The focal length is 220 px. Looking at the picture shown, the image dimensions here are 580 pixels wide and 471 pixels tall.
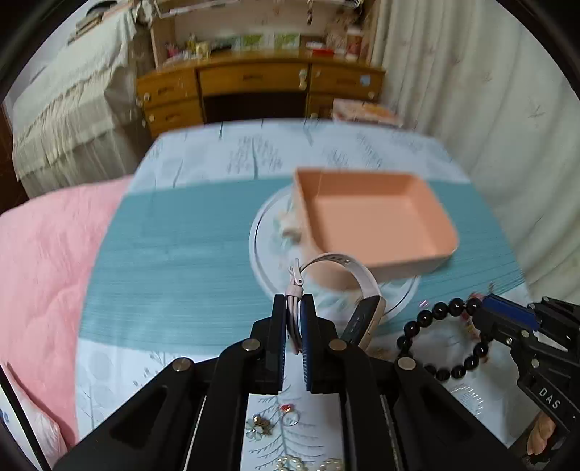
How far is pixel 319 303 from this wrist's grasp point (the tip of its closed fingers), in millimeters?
85

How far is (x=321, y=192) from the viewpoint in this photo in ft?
0.90

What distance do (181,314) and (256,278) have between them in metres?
0.09

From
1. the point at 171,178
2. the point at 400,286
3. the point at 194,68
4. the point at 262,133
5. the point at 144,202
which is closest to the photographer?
the point at 400,286

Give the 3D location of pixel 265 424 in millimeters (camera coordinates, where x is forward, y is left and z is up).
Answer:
(143, 20, -150)

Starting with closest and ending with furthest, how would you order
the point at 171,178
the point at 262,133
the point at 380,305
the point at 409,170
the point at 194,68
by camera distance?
1. the point at 380,305
2. the point at 171,178
3. the point at 409,170
4. the point at 262,133
5. the point at 194,68

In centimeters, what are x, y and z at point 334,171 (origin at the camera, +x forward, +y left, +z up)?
(24.6, -5.3, 8.7)

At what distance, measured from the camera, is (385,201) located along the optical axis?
285 mm

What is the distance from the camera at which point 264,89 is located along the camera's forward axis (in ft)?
2.67

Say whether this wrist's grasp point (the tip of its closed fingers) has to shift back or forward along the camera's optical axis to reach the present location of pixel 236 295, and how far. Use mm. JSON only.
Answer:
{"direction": "forward", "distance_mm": 78}

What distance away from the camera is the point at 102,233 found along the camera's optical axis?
391 millimetres

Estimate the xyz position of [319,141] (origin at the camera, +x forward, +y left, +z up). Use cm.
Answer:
(36.8, -5.5, 18.9)

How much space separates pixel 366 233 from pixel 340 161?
147 mm

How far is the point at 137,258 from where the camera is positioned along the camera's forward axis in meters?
0.23

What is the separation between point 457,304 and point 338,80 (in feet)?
3.33

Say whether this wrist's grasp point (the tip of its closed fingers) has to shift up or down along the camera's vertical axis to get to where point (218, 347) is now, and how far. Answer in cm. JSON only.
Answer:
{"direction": "down", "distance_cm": 5.7}

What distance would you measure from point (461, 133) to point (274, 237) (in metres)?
0.64

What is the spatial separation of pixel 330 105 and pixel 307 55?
285 mm

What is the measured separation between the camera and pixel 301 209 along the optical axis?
0.698ft

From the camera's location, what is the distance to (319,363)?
0.07 m

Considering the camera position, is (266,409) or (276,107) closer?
(266,409)

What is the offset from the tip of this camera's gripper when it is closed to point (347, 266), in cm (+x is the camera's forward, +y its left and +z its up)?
(0.9, -3.8, 2.1)

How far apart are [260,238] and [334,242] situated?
0.268 feet

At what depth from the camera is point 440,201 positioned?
0.30m

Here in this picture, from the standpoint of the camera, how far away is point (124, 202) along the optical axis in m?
0.28

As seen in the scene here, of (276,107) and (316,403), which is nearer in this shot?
(316,403)

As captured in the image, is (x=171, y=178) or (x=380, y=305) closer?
(x=380, y=305)
